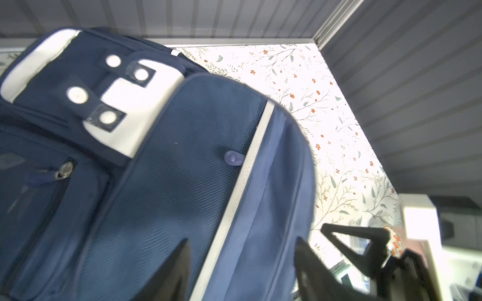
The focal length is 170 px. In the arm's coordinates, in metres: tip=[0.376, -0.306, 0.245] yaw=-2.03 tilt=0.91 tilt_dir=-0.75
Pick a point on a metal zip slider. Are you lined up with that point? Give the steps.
Metal zip slider: pixel (61, 174)
Where the gripper would land if lowered straight down: (210, 238)
Error right in the picture ≈ -0.140 m
Error up in the picture ≈ 0.053 m
Picture right, in the arm's axes = (cos(yaw), sin(yaw)) = (cos(-2.03), sin(-2.03)) = (-0.443, -0.896)
Picture up, in the arm's axes = (-sin(yaw), cos(yaw)) = (0.896, -0.443)
Move = error right × picture right + error up × picture up = -0.140 × (-0.443, -0.896) + 0.053 × (0.896, -0.443) = (0.110, 0.102) m
Goal = tip + move = (0.376, -0.306) + (0.110, 0.102) = (0.486, -0.204) m
Length of the move = √(0.110² + 0.102²) = 0.150 m
Lined up (within 0.02 m)? 0.150 ≥ 0.02, so no
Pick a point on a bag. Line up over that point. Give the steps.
Bag: pixel (191, 169)
Where the gripper would land if lowered straight down: (210, 238)
Error right in the picture ≈ -0.025 m
Error up in the picture ≈ 0.059 m
Picture right, in the arm's axes = (cos(yaw), sin(yaw)) = (cos(-2.03), sin(-2.03)) = (-0.443, -0.896)
Picture up, in the arm's axes = (-sin(yaw), cos(yaw)) = (0.896, -0.443)
Move = error right × picture right + error up × picture up = -0.025 × (-0.443, -0.896) + 0.059 × (0.896, -0.443) = (0.064, -0.004) m
Goal = tip + move = (0.376, -0.306) + (0.064, -0.004) = (0.440, -0.310) m
Length of the move = √(0.064² + (-0.004)²) = 0.064 m
Lined up to begin with (within 0.02 m)? 0.064 ≥ 0.02, so no
